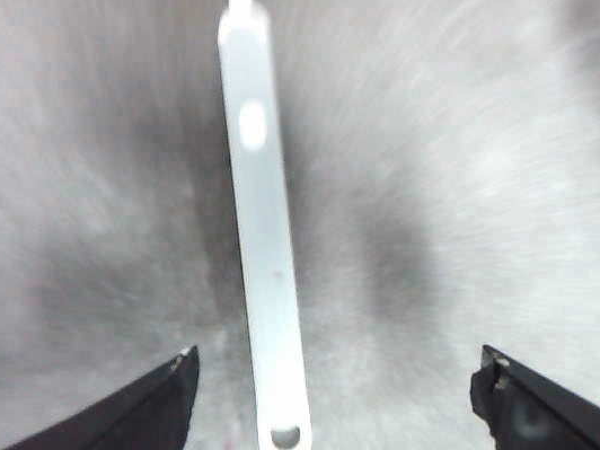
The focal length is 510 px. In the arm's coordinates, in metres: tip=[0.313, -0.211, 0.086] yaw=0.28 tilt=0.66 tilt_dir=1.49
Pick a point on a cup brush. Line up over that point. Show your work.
Cup brush: at (265, 249)
Going straight down, the gripper lands at: (291, 387)
Error right in the image ≈ -0.013 m
Error up in the image ≈ 0.049 m
Image right, in the arm's axes = (cos(yaw), sin(yaw)) = (cos(0.28), sin(0.28)) = (0.961, 0.276)
Image up, in the arm's axes = (-sin(yaw), cos(yaw)) = (-0.276, 0.961)
Move = error right × image right + error up × image up = -0.013 × (0.961, 0.276) + 0.049 × (-0.276, 0.961) = (-0.026, 0.044) m
New position = tip + move = (0.313, -0.211) + (-0.026, 0.044) = (0.287, -0.167) m
Length of the move = √((-0.026)² + 0.044²) = 0.051 m
Already lined up (within 0.02 m)? 0.051 ≥ 0.02, so no
